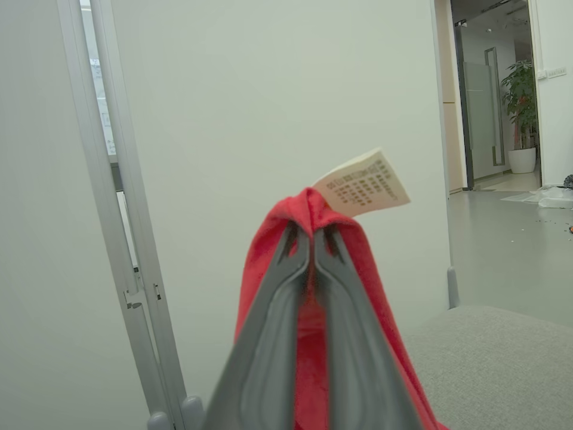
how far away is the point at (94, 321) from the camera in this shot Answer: Roughly 55.4 cm.
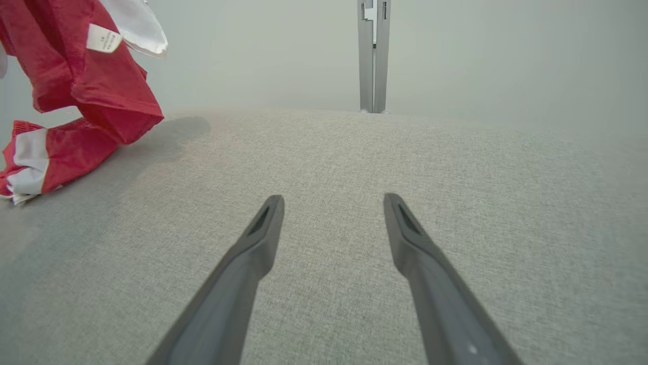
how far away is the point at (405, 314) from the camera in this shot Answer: Roughly 15.5 cm.
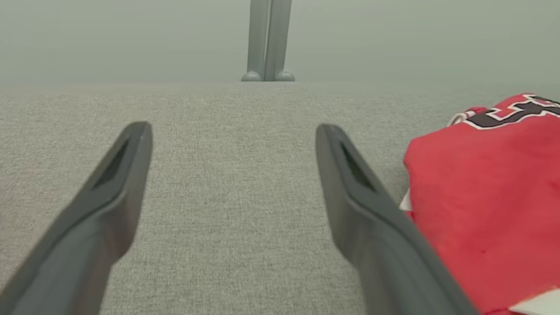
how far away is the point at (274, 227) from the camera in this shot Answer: Roughly 27.3 cm.
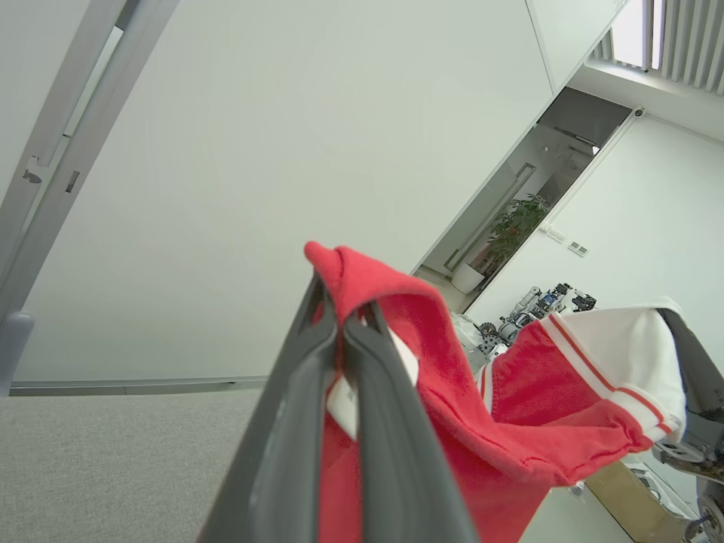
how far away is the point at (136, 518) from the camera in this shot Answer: Roughly 30.5 cm.
